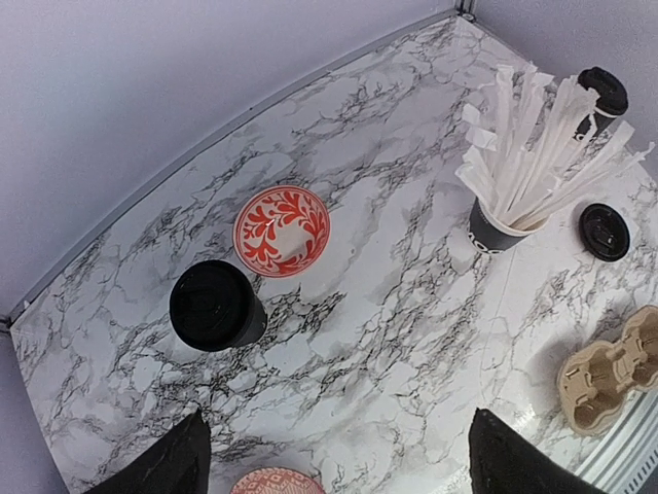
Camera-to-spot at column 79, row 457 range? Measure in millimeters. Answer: About 367 mm.
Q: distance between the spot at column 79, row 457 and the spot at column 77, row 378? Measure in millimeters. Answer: About 127 mm.
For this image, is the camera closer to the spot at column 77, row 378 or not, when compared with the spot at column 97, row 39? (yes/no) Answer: No.
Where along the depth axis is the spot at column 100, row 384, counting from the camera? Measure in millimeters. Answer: About 404 mm.
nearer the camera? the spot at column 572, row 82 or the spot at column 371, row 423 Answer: The spot at column 572, row 82.
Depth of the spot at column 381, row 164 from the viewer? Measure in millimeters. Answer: About 476 mm.
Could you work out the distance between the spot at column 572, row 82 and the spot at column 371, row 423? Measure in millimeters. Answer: About 405 mm.
